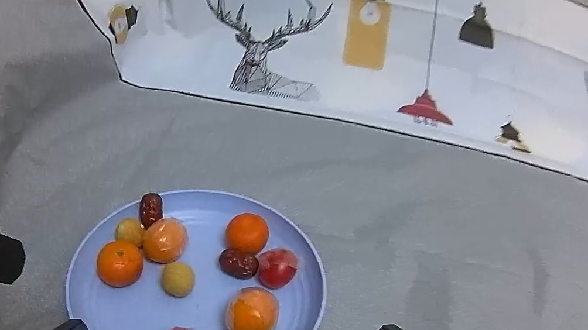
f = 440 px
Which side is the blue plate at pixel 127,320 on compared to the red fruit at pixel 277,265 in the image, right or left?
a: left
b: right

a

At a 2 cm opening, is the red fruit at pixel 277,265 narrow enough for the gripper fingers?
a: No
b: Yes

a

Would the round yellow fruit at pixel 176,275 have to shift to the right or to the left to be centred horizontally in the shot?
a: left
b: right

b

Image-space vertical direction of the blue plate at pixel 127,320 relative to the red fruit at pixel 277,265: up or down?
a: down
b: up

a

